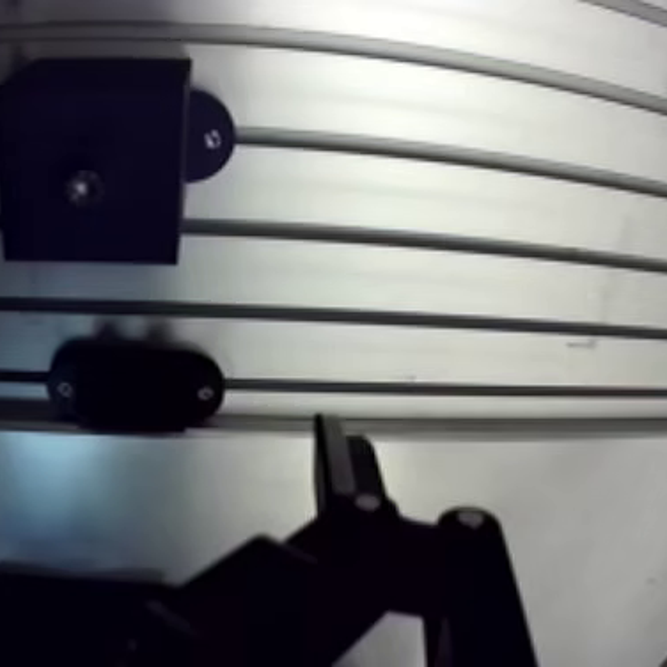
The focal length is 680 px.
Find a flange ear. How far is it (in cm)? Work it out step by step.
Pixel: (211, 128)
Endpoints: (208, 178), (214, 96)
Size in pixels = √((214 − 208)² + (178 − 96)²) = 82 px
Real size ≈ 3.9 cm
Depth = focal length × real size / size in pixels = 680 × 3.9 / 82 = 32.3 cm
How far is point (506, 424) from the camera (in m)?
0.435
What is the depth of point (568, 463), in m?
0.450
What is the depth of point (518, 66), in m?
0.309
